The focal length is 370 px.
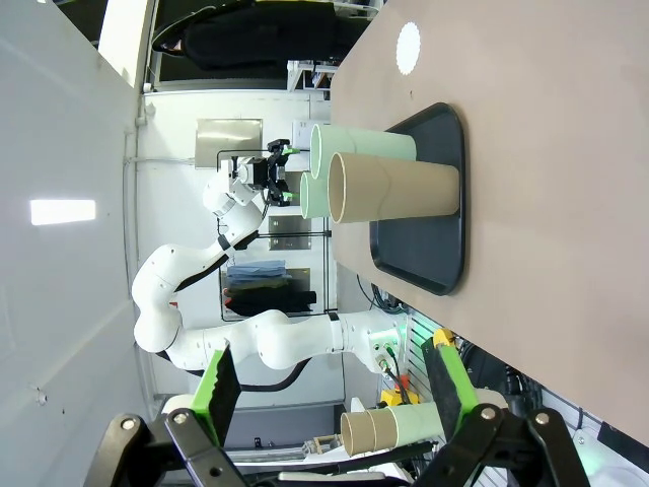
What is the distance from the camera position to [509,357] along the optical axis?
13.95 inches

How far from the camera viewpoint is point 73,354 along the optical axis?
2.334 metres

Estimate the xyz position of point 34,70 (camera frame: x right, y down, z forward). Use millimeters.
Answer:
(-1901, -1205, 1642)

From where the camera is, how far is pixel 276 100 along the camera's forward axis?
4541mm

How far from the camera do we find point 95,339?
9.252ft

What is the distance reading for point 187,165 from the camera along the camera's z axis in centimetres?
432.7

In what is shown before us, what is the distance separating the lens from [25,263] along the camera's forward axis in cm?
178.7

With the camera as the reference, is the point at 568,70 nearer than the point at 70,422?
Yes

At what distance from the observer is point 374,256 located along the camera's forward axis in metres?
0.745

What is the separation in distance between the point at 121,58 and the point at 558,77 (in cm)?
485.2

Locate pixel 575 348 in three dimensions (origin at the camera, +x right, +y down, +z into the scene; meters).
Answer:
(0.218, 0.082, 0.265)

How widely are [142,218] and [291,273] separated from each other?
201.1cm

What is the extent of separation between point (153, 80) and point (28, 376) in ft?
13.276

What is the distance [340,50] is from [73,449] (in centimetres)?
349.1

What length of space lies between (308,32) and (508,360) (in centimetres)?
237.4

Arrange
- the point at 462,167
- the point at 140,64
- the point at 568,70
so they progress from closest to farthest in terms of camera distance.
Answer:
the point at 568,70
the point at 462,167
the point at 140,64

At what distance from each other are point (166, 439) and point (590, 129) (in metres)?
0.343

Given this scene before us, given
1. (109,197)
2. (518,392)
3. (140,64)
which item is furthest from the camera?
(140,64)

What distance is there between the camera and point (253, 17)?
2.013 m

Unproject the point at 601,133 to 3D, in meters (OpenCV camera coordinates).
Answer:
(0.222, -0.098, 0.226)

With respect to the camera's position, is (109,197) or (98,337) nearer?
(98,337)

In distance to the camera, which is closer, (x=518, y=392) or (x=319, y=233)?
(x=518, y=392)

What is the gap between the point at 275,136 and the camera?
14.934 feet
